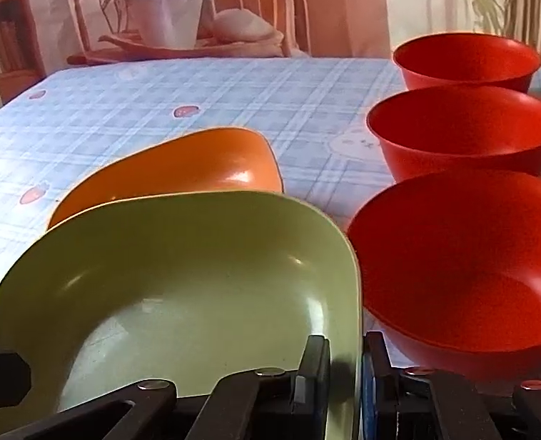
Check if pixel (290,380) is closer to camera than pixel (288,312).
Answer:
Yes
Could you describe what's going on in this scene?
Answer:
A large green dish fills the foreground, with an orange one just behind it and three red bowl-like containers lined up on the right. They are on a pale covered table, and dark gripper parts show along the bottom edge.
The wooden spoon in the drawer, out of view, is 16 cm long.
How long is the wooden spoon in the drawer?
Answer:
16 cm
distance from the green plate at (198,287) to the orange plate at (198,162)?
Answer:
~0.186 m
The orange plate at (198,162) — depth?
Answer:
~0.363 m
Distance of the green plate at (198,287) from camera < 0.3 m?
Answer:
Yes
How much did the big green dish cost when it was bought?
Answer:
I can't tell its price from the photo.
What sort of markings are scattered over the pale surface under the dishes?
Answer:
Small pinkish spots
